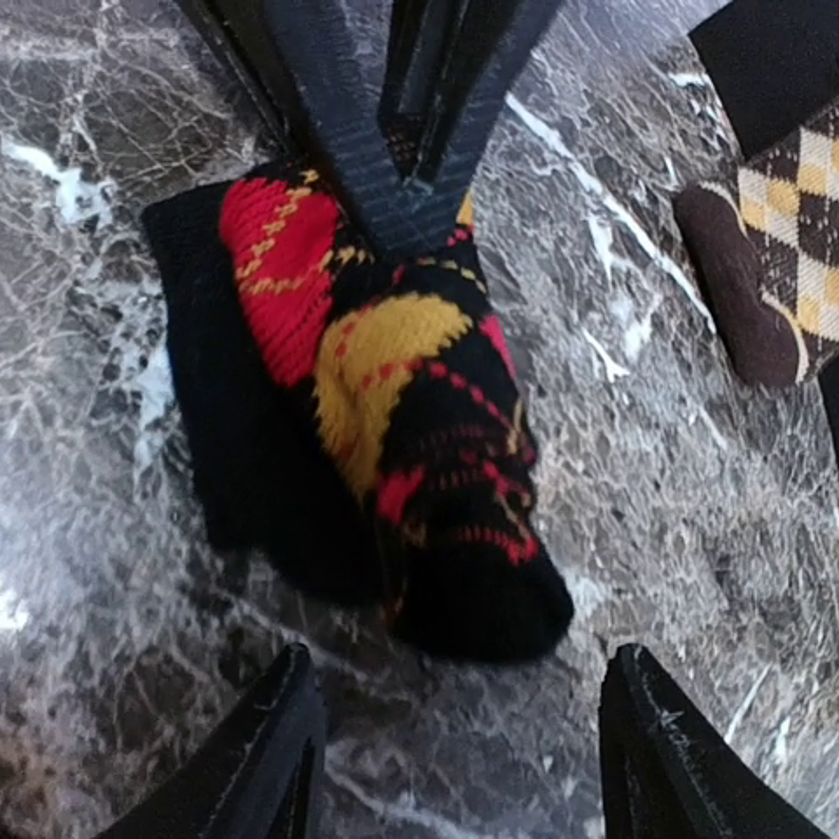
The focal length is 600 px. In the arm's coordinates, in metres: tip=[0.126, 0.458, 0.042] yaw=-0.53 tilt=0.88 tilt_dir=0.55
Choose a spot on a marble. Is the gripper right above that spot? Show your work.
Marble: pixel (88, 638)
Going straight down, the gripper lands at: (398, 697)
Offset right in the image ~ -0.062 m
Offset up in the image ~ 0.010 m
Image right, in the arm's axes = (cos(yaw), sin(yaw)) = (cos(-0.53), sin(-0.53)) = (0.863, -0.506)
Image up, in the arm's axes = (-sin(yaw), cos(yaw)) = (0.506, 0.863)
Move = offset right * image right + offset up * image up = -0.062 * (0.863, -0.506) + 0.010 * (0.506, 0.863) = (-0.048, 0.040) m
Goal = tip + move = (0.126, 0.458) + (-0.048, 0.040) = (0.078, 0.498) m
Distance to move = sqrt((-0.048)**2 + 0.040**2) = 0.062 m
Lined up (within 0.02 m)? 0.062 >= 0.02, so no
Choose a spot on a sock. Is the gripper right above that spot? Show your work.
Sock: pixel (364, 450)
Going straight down, the gripper lands at: (398, 697)
Offset right in the image ~ -0.021 m
Offset up in the image ~ 0.043 m
Image right, in the arm's axes = (cos(yaw), sin(yaw)) = (cos(-0.53), sin(-0.53)) = (0.863, -0.506)
Image up, in the arm's axes = (-sin(yaw), cos(yaw)) = (0.506, 0.863)
Move = offset right * image right + offset up * image up = -0.021 * (0.863, -0.506) + 0.043 * (0.506, 0.863) = (0.004, 0.048) m
Goal = tip + move = (0.126, 0.458) + (0.004, 0.048) = (0.130, 0.506) m
Distance to move = sqrt(0.004**2 + 0.048**2) = 0.048 m
Lined up (within 0.02 m)? 0.048 >= 0.02, so no
